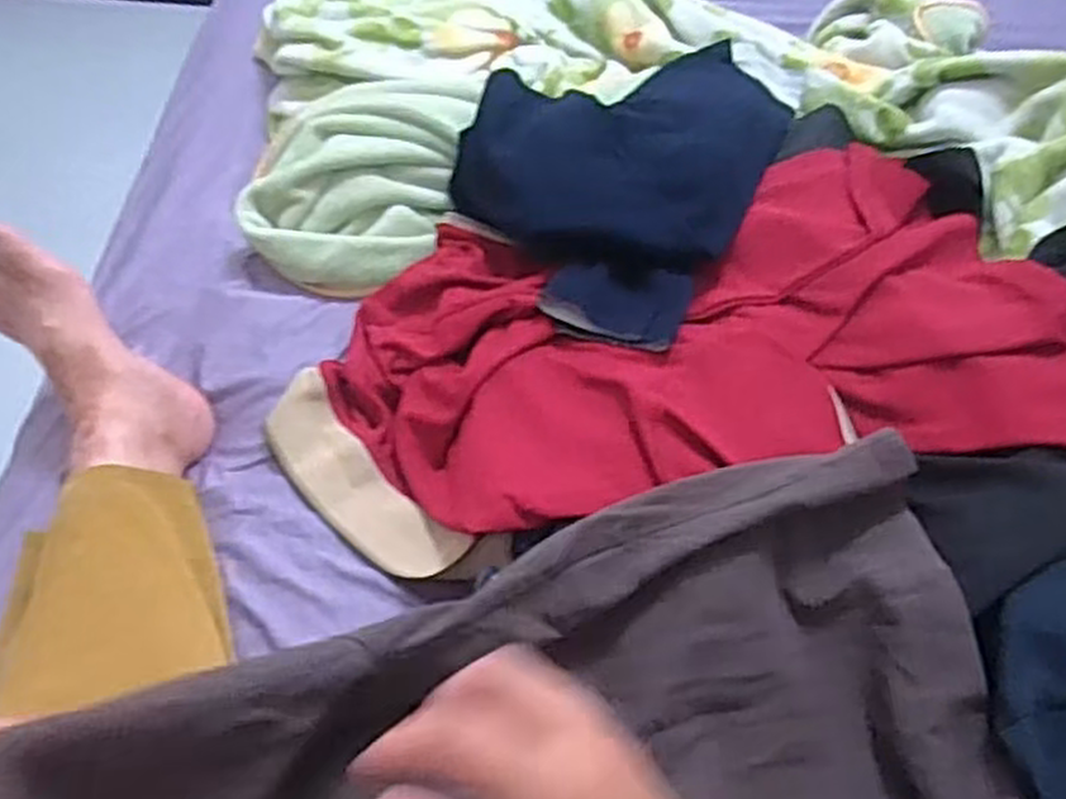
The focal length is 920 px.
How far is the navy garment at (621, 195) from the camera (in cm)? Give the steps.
Endpoints: (723, 41), (571, 332)
Actual size ≈ 28.0 cm
Size in the image = √((723 - 571)² + (332 - 41)²) = 328 px
Depth = focal length · actual size / size in the image = 920 · 28.0 / 328 = 78.5 cm
